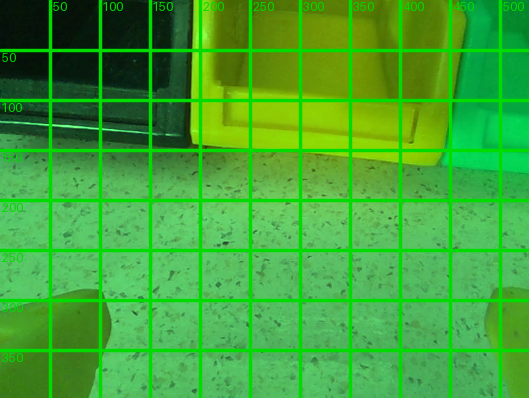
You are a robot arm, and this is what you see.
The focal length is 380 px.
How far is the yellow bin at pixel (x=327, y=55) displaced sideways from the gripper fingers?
right 0.024 meters
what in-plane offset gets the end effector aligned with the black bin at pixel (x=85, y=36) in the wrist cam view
left 0.150 meters / up 0.036 meters
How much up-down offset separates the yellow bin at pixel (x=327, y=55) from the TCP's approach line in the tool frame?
up 0.023 meters
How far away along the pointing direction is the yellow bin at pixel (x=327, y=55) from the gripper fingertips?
0.213 meters
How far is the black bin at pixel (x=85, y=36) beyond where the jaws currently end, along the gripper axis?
0.217 meters
